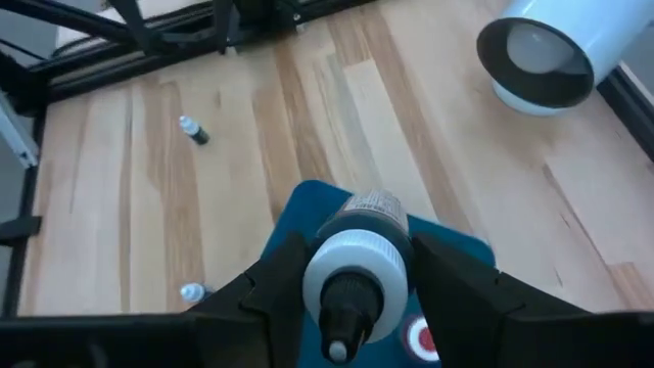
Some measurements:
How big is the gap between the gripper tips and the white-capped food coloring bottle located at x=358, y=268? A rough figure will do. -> 26 millimeters.
